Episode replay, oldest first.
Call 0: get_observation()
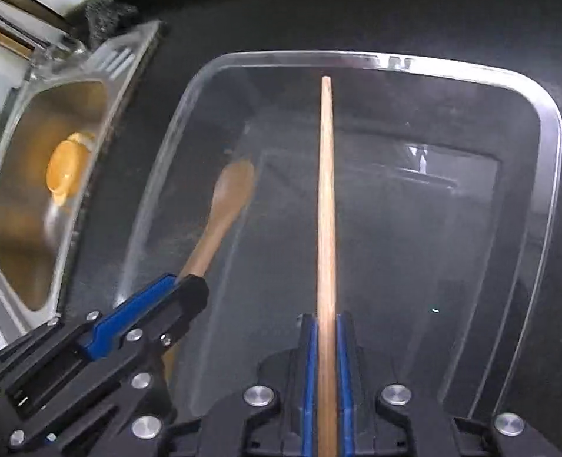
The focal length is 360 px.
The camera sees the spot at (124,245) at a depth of 28.6 centimeters.
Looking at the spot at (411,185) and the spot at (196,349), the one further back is the spot at (196,349).
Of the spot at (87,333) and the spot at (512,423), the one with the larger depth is the spot at (87,333).
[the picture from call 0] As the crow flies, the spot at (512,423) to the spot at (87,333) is 15.9 centimeters.
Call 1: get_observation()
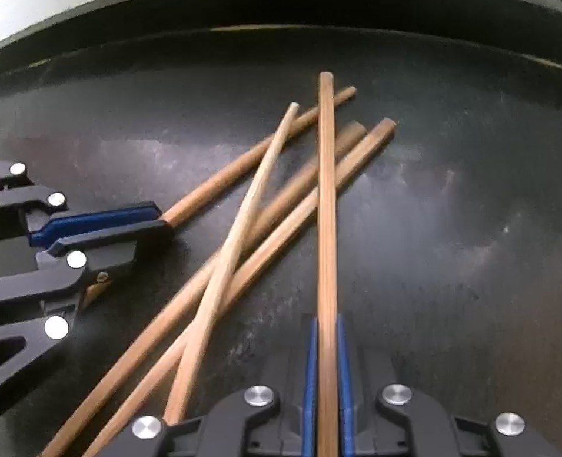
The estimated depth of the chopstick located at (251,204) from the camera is 14.4 centimeters.
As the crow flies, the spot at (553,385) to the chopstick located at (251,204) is 14.1 centimeters.
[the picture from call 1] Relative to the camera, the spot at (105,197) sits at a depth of 18.0 centimeters.
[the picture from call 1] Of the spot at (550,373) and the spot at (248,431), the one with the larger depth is the spot at (550,373).
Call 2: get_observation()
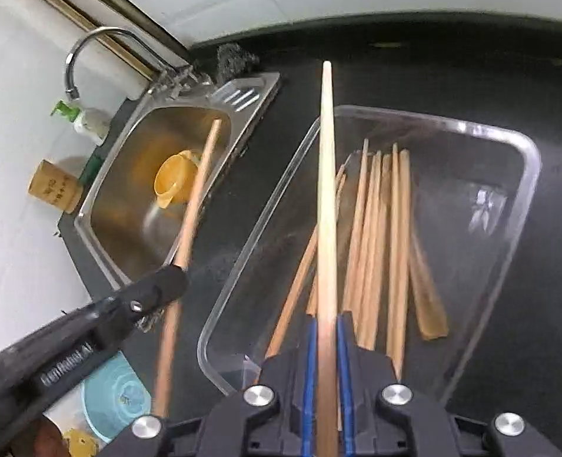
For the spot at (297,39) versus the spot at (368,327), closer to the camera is the spot at (368,327).
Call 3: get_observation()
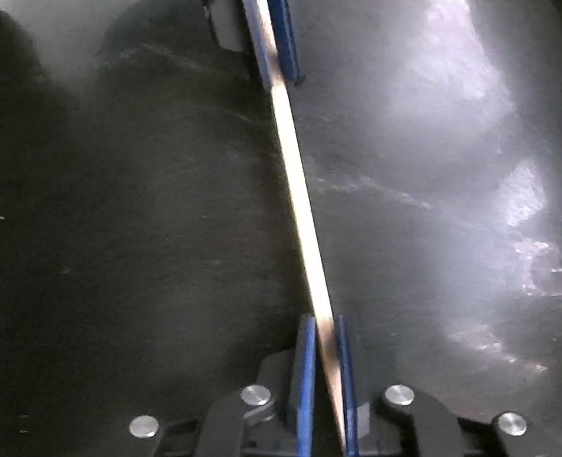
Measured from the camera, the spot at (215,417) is 6.5 centimeters away.
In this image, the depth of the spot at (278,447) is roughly 6.0 centimeters.
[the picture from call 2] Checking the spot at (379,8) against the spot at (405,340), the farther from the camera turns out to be the spot at (379,8).
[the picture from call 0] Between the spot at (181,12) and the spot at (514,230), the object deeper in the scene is the spot at (181,12).
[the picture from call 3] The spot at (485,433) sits 5.8 centimeters from the camera.
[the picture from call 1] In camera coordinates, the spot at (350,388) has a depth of 8.1 centimeters.
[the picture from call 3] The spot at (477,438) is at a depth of 5.7 centimeters.
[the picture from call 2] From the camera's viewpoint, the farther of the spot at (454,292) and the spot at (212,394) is the spot at (212,394).
